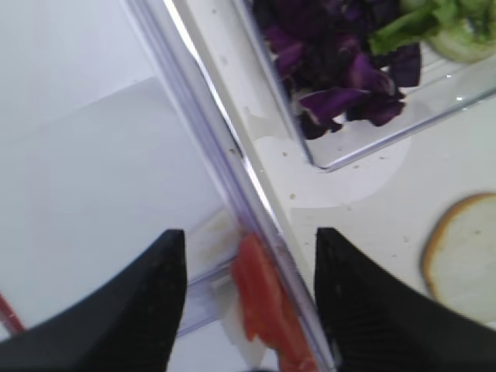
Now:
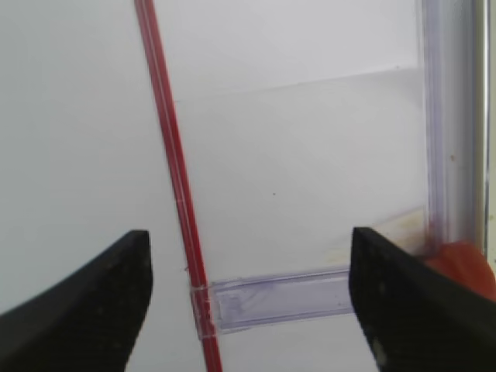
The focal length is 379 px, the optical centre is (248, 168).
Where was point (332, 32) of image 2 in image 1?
[51, 67]
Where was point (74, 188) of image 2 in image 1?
out of view
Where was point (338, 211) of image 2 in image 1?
[141, 237]
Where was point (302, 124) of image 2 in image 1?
[64, 164]
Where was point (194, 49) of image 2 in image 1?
out of view
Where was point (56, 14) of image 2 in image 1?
out of view
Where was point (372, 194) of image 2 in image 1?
[168, 209]
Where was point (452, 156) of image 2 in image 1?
[231, 150]
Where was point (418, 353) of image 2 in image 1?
on the gripper
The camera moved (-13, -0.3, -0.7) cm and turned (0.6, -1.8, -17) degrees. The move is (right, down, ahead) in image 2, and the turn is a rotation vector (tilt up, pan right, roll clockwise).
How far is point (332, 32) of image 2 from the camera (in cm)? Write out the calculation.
Same point in image 1: (51, 67)
Lens distortion: small
Corrected for the turn = (51, 67) rotated by (-0.6, 1.8, 17) degrees = (103, 22)
Disparity in x = 103 − 332 = -229 px
Pixels from centre = 103 − 248 = -145 px
Depth = (focal length × move right − pixels from centre × move ahead) ÷ disparity = (379 × (-13) − (-145) × (-0.7)) ÷ (-229) = (-4927 − 101.5) ÷ (-229) = -5028.5 ÷ (-229) = 22.0 cm
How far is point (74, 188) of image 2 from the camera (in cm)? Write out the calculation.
Same point in image 1: out of view, so can't triangulate
Estimated depth ≈ 24.4 cm
